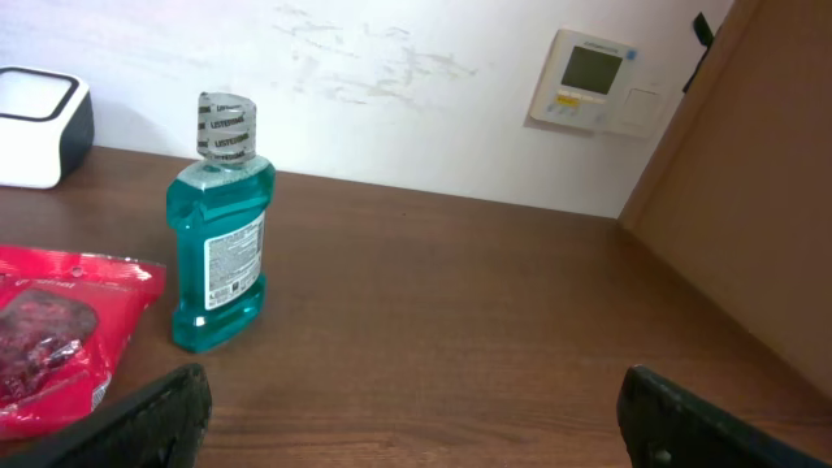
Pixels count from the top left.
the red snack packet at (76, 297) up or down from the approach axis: down
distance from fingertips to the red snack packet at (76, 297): 27.6 centimeters
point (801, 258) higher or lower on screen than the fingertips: higher
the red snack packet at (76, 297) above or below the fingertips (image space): above
